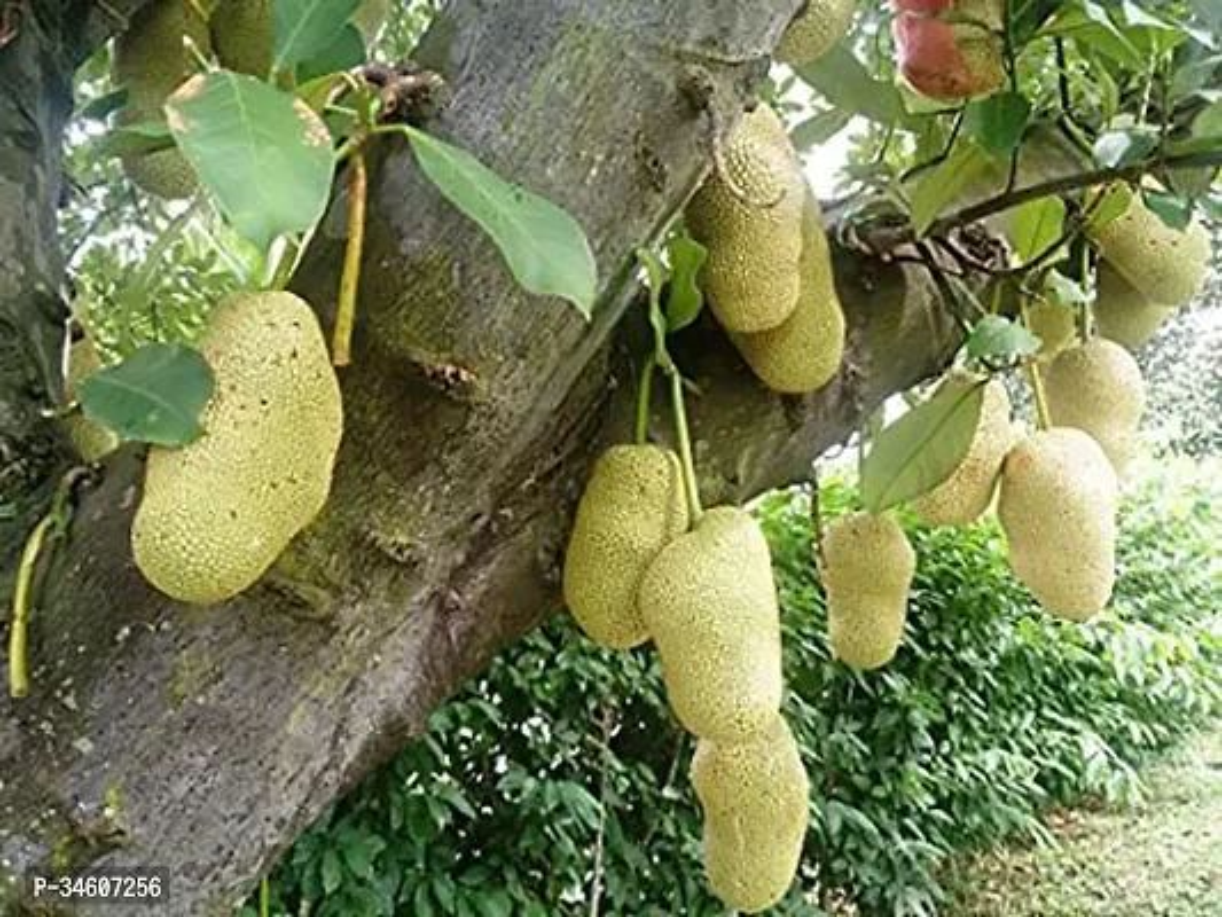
In the comparison between the spot at pixel (1000,122) and the jackfruit at (244,455), the closer to the camera is the jackfruit at (244,455).
In the comparison between the spot at pixel (120,516) and the large green leaf at (514,223), the closer to the camera is the large green leaf at (514,223).
In the real scene, the spot at pixel (1000,122) and the large green leaf at (514,223) are separated by 2.5 ft, point to point.
The range from the camera to the fruit stem at (351,262) is 5.3 ft.
